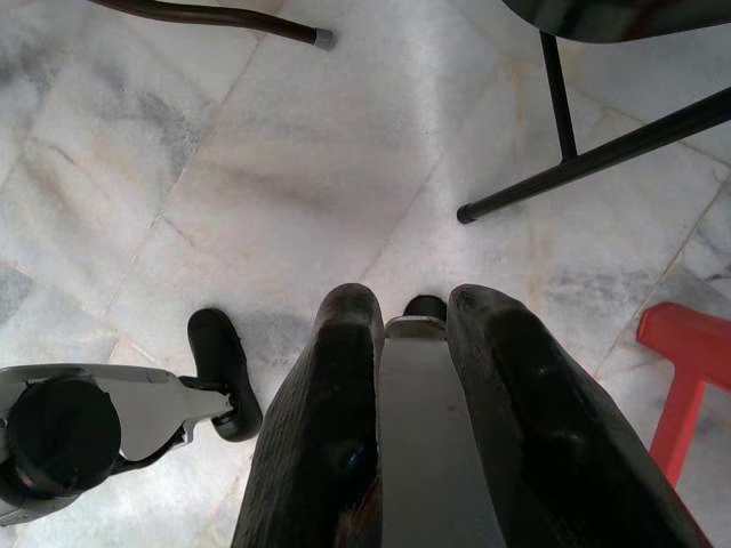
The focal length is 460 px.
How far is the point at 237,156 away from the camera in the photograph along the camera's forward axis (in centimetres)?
68.6

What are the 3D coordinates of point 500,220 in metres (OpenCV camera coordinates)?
(0.183, -0.071, 0.629)

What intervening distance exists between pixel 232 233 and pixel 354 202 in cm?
18.9

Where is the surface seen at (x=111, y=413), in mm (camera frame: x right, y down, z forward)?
(-201, 111, 361)

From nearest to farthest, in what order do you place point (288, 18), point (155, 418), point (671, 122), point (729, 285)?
1. point (671, 122)
2. point (155, 418)
3. point (729, 285)
4. point (288, 18)

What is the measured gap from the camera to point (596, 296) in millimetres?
615

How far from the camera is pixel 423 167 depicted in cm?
64.5

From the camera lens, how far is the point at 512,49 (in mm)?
631

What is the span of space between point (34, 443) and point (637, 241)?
0.67m

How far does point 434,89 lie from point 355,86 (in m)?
0.11

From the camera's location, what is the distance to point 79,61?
2.423 ft

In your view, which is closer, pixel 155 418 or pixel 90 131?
pixel 155 418

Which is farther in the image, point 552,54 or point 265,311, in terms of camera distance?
point 265,311

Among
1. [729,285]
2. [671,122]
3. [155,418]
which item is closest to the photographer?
[671,122]

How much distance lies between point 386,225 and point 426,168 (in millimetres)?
97

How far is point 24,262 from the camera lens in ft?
2.44

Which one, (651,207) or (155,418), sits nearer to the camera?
(155,418)

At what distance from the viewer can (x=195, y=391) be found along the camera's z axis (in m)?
0.54

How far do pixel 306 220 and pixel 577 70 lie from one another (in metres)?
0.42

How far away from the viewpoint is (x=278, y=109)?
678mm

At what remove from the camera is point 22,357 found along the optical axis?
73.8cm

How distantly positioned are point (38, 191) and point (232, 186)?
13.35 inches

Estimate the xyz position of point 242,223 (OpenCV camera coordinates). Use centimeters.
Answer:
(-18.4, -7.3, 68.1)
